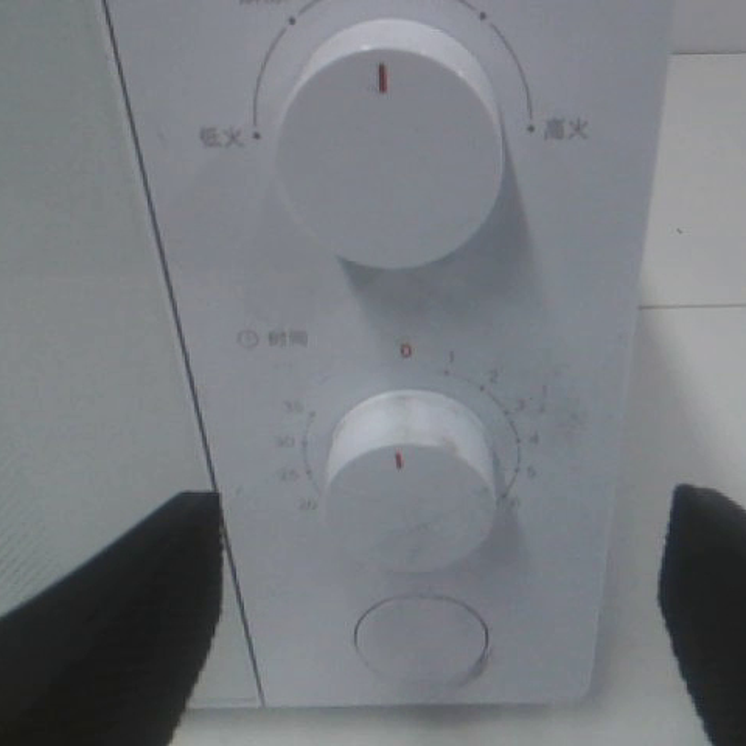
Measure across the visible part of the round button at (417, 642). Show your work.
True size ≈ 3.5 cm
Endpoints: (355, 642), (487, 642)
Apparent size = 487 − 355 = 132 px
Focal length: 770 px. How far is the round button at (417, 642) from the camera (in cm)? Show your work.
Depth = focal length × true size ÷ apparent size = 770 × 3.5 ÷ 132 = 20.4 cm
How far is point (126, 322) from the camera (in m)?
0.156
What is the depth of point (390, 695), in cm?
21.7
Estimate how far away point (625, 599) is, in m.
0.270
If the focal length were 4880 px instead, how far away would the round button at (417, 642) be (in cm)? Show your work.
Depth = focal length × true size ÷ apparent size = 4880 × 3.5 ÷ 132 = 129.4 cm
